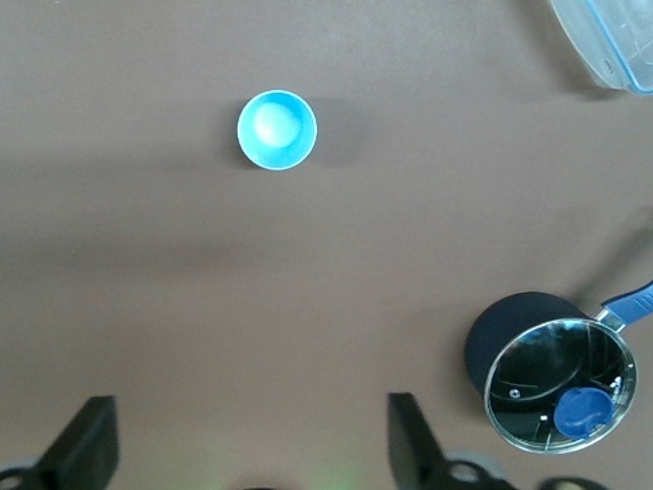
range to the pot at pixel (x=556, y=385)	63 centimetres.
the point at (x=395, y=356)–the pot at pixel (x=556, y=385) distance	19 centimetres.
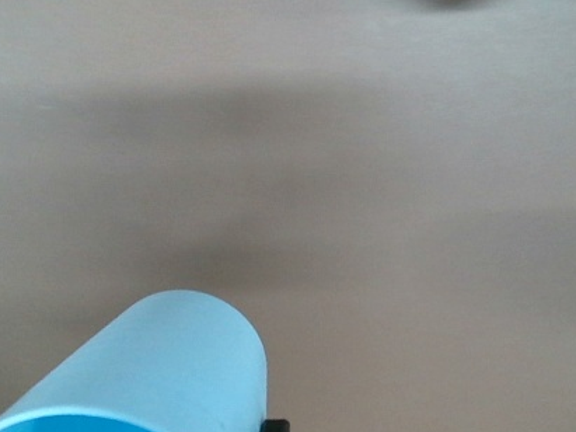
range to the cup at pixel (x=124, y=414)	12 centimetres.
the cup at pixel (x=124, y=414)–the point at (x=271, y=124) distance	25 centimetres.
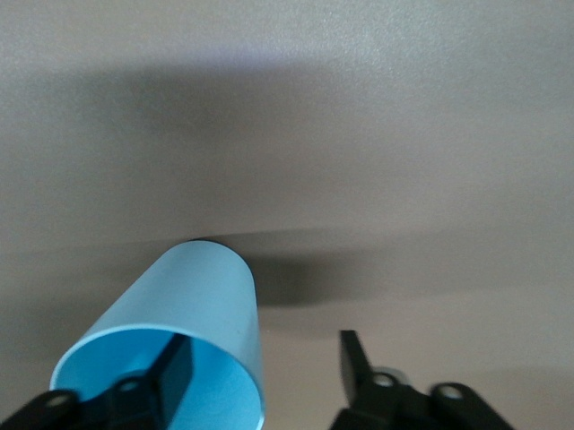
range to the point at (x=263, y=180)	18 centimetres.
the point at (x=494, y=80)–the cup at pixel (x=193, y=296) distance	17 centimetres.
